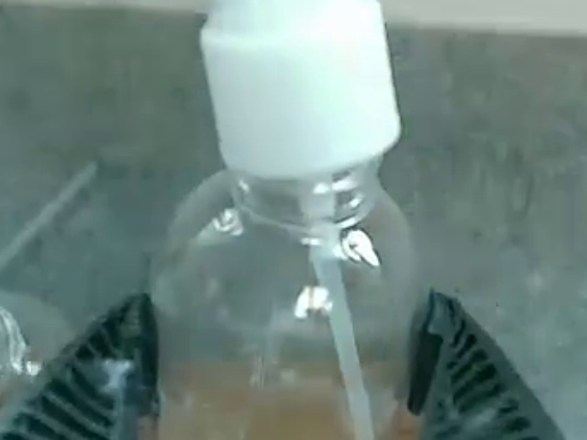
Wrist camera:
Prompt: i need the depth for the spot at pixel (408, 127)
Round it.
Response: 11 in

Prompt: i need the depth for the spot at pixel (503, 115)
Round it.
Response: 11 in

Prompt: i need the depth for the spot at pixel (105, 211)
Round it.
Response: 11 in

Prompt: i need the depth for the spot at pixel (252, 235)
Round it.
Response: 4 in

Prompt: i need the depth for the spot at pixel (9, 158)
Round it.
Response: 12 in

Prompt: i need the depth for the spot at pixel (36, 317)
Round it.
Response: 10 in

